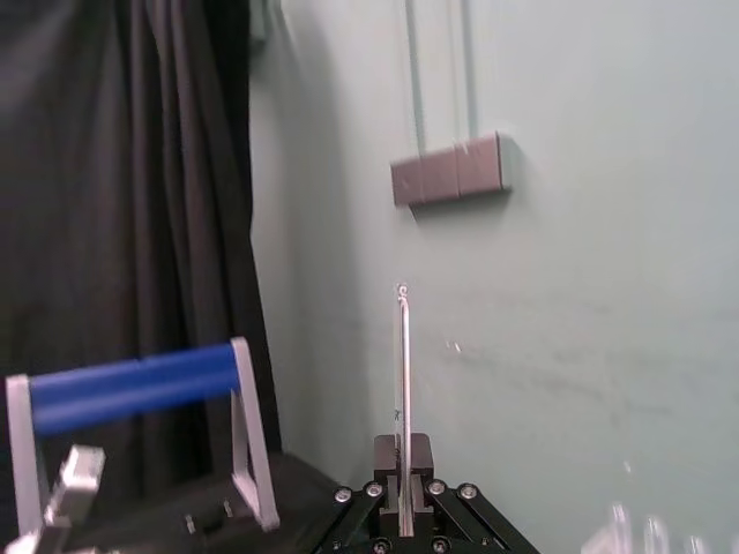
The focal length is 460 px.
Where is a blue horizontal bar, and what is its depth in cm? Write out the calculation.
Location: (88, 397)
Opposite edges: (129, 362), (138, 413)
Size in pixels = sqrt((138 - 129)^2 + (413 - 362)^2) = 52 px
True size ≈ 7.2 cm
Depth = focal length * true size / size in pixels = 460 * 7.2 / 52 = 63.7 cm
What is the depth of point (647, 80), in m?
0.589
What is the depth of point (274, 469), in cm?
86.7
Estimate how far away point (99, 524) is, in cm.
71.7
